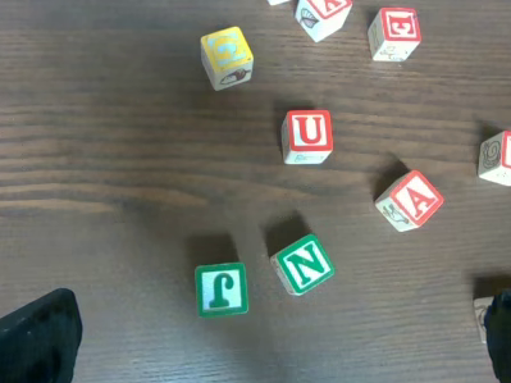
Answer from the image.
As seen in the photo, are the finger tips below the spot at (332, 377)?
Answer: No
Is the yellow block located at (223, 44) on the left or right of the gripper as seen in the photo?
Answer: Left
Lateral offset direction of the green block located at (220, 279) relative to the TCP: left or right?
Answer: Left
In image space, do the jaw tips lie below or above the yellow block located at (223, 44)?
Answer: Below
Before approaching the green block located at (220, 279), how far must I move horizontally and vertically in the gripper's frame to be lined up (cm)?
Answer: 3.5 centimetres left, then 10.0 centimetres down
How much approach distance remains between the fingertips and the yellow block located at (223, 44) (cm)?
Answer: 23.4 centimetres
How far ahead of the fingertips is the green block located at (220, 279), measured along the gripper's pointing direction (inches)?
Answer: 5.0 inches
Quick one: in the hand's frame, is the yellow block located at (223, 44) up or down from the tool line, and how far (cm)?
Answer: 2.1 centimetres up
